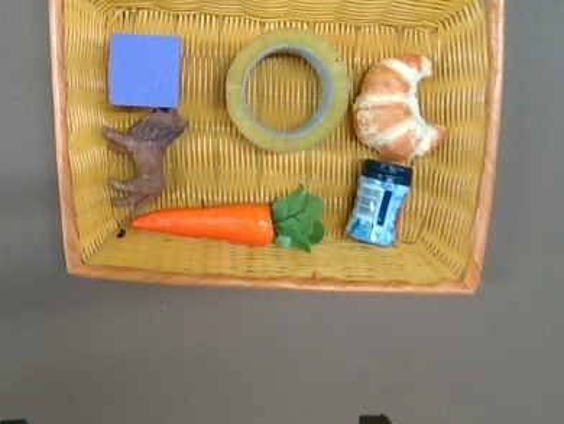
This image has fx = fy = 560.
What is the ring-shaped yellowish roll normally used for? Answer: It is normally used for sticking or sealing things together.
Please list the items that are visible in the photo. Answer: Basket, purple block, tape roll, croissant, brown animal figurine, carrot, small dark-lidded container
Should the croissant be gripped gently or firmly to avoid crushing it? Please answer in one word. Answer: Gently
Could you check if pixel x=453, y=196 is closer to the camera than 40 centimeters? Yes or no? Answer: no
